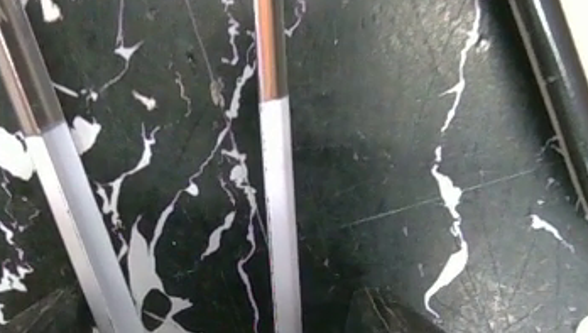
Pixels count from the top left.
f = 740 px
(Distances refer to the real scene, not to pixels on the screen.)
Quick check: how far is the spot at pixel column 36, row 261 from the spot at pixel column 451, row 315?

92 mm

Range to the spot at pixel column 230, row 230?

157 mm

How far away from the viewer does the spot at pixel column 451, row 315 sit?

159 mm

Using depth, how far is the spot at pixel column 435, row 245 from the spot at pixel column 185, row 152?

56 mm

Now find how far the spot at pixel column 244, row 152 is from the spot at pixel column 230, row 230.

17 mm

How far from the camera would you say the spot at pixel column 129, row 14 is?

149 mm

Is distance camera to the spot at pixel column 185, row 152 smaller than 70 mm?

nope

